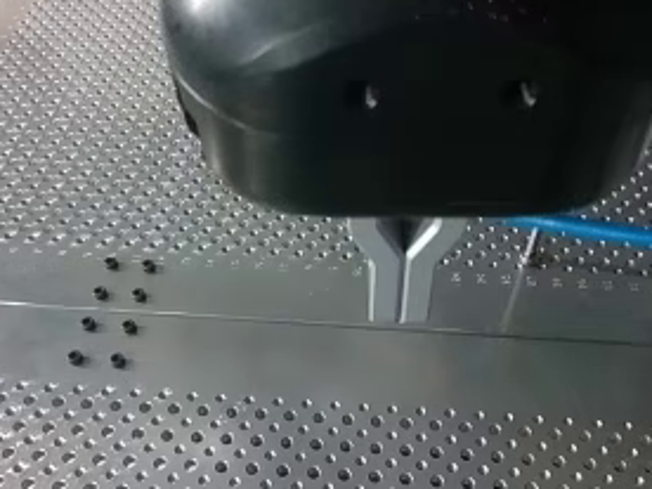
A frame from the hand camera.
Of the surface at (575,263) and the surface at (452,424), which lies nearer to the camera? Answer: The surface at (452,424) is closer to the camera.
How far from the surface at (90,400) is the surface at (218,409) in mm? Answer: I get 90 mm.
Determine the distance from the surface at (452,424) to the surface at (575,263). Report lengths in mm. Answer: Looks like 188 mm.
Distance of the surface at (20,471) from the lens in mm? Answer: It's 468 mm away.
